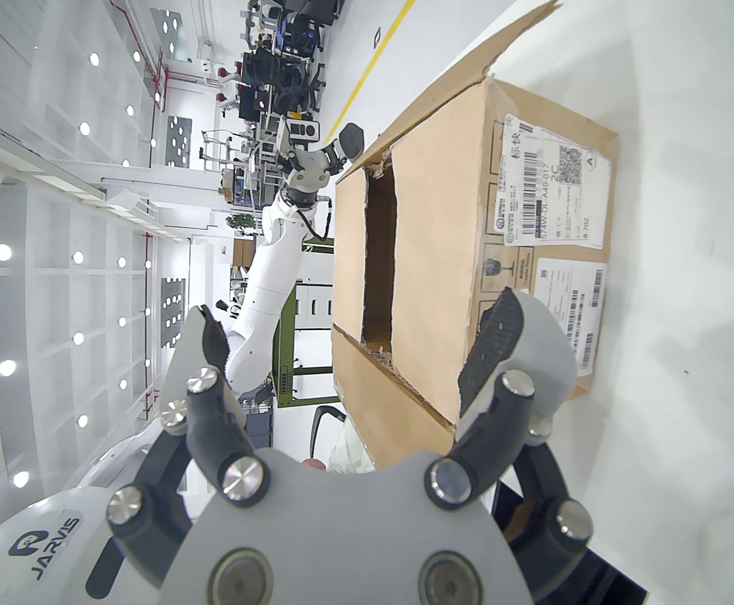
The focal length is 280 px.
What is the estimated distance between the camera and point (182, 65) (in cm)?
559.6

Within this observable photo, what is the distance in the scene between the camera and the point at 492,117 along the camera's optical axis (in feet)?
0.534

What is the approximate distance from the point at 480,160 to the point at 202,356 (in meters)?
0.181

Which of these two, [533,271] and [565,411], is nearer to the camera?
[533,271]

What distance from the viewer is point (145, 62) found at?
5.387 metres

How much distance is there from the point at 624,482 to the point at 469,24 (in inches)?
67.28

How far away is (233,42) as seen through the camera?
498.5cm

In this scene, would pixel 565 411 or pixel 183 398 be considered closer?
pixel 183 398

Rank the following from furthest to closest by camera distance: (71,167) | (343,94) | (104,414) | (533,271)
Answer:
1. (104,414)
2. (71,167)
3. (343,94)
4. (533,271)

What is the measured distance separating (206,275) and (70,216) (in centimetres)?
267.4

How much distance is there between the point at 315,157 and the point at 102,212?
7.264 metres

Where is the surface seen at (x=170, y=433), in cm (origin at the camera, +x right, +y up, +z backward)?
(-5.2, -3.9, -7.3)

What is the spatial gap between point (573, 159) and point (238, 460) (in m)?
0.269

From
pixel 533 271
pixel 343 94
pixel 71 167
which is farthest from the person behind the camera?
pixel 71 167

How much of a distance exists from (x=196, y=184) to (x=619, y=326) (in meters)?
7.042

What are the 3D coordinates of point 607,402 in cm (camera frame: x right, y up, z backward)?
(22.2, -9.7, -22.2)

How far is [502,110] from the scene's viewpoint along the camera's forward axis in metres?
0.164

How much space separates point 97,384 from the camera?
5212 millimetres

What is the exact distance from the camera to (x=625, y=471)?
0.205 m

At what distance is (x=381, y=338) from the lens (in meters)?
0.368

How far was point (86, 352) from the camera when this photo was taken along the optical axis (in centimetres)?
497.3

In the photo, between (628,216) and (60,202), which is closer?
(628,216)

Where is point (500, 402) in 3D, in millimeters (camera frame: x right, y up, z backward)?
(37, -28, -69)
